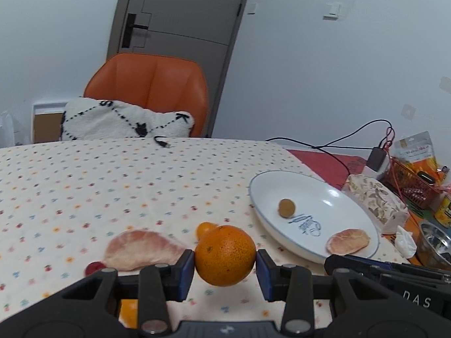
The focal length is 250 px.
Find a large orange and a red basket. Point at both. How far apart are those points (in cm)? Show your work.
Large orange: pixel (226, 252), depth ≈ 14.0 cm
Red basket: pixel (414, 188), depth ≈ 61.5 cm
Offset across the image ≈ 60.4 cm
Depth offset = 61.5 − 14.0 = 47.5 cm
Straight-line distance = √(offset across the image² + depth offset²) = √(60.4² + 47.5²) = 76.8 cm
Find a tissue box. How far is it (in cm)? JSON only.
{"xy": [388, 213], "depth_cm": 37.4}
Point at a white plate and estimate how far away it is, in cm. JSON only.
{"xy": [324, 212], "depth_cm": 38.7}
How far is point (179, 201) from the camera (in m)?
0.336
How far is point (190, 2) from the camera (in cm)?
126.2
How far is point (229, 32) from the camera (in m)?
1.523
